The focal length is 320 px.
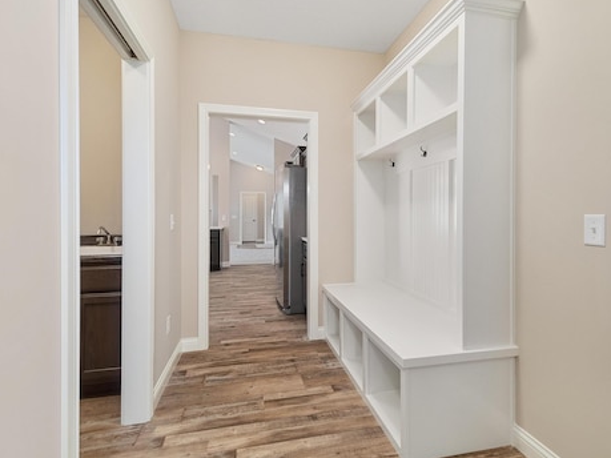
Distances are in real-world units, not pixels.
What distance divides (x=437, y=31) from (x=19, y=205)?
202cm

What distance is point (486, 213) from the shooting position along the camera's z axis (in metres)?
1.62

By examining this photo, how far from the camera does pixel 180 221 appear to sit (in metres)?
2.82

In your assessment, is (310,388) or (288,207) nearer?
(310,388)

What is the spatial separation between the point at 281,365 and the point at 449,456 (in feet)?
4.52

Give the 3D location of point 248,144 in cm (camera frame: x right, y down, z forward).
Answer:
(-182, -274, 1044)

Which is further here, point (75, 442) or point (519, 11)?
point (519, 11)

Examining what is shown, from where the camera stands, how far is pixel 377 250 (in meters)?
3.04

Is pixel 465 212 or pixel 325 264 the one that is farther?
pixel 325 264

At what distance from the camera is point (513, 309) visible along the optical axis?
1642 millimetres

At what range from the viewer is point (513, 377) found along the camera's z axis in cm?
164

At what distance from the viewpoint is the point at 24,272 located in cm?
89

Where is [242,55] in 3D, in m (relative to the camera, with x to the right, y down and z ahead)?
(-0.56, -1.58, 2.93)

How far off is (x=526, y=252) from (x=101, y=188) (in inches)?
119

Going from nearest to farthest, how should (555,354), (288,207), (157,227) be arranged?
(555,354), (157,227), (288,207)

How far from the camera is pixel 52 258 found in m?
1.02

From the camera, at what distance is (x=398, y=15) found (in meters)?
2.59

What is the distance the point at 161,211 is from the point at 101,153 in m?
0.94

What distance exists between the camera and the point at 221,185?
8552mm

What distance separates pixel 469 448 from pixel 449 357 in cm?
50

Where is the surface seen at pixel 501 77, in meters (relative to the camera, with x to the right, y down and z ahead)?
(1.01, -0.78, 1.60)

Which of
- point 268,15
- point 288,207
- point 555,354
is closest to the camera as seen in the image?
point 555,354

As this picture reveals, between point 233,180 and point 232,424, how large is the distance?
35.5 feet
